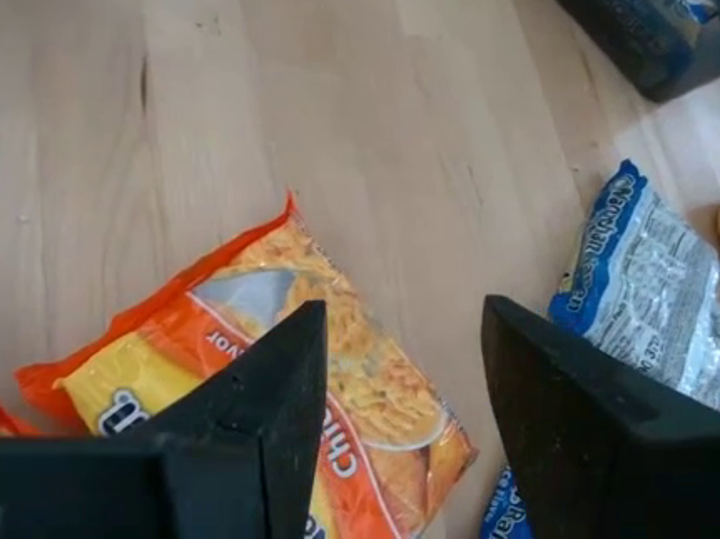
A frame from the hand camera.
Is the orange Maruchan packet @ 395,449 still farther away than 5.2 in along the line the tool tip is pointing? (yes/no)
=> No
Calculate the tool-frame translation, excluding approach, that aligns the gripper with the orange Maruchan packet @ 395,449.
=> 0.2 in to the right; 3.4 in down
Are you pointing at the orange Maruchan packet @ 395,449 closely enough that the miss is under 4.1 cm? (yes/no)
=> No
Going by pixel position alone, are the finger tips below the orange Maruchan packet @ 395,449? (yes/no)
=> No
